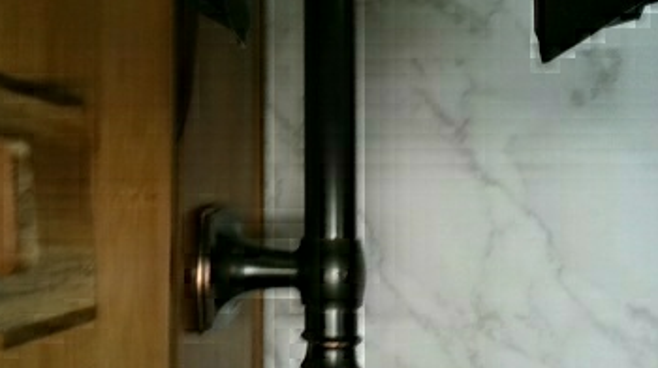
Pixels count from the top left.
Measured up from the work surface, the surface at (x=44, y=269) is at 27 mm.
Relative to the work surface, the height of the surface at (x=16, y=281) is 39 mm.
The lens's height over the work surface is 183 mm.
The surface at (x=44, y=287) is 28 mm above the work surface.
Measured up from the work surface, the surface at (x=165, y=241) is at 0 mm.
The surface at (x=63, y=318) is 20 mm above the work surface.
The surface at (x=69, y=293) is 17 mm above the work surface.
